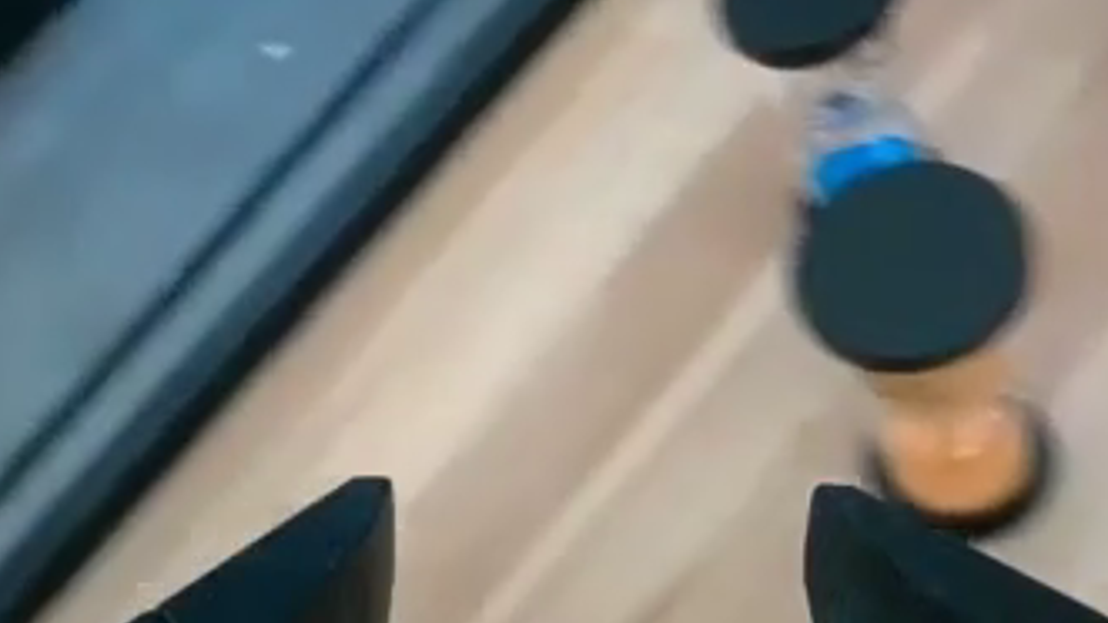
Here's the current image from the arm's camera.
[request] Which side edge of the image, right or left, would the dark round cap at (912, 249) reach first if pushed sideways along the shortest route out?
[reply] Right
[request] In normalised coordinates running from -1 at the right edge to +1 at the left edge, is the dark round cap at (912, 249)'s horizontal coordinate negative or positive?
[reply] Negative
